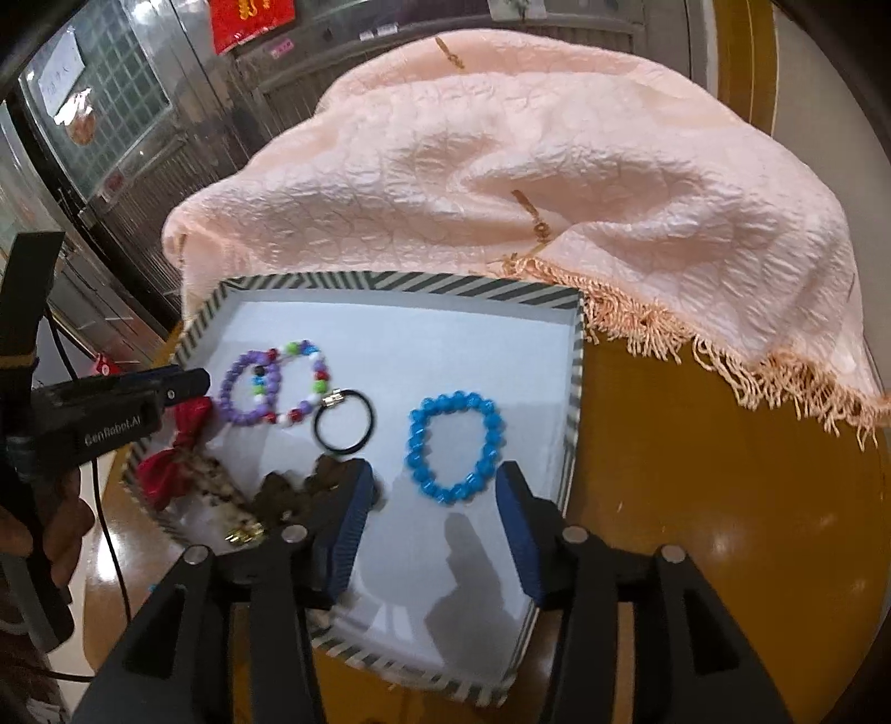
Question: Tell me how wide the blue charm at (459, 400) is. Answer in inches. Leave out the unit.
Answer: 2.1

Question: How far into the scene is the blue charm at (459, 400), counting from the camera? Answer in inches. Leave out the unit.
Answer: 8.0

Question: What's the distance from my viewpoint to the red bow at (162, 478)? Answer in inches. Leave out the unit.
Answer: 8.0

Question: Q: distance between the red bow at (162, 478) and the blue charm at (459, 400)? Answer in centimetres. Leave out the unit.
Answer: 24.2

